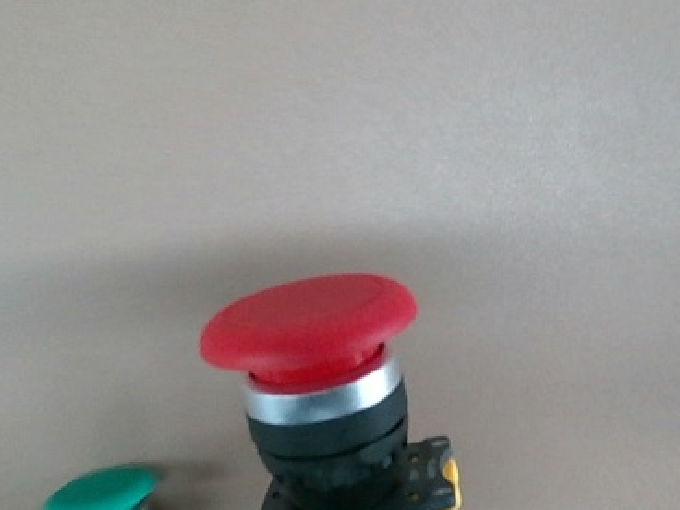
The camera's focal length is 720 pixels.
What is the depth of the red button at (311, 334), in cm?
13.5
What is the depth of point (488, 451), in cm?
28.6
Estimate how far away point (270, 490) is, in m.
0.144
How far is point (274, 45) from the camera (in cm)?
26.5
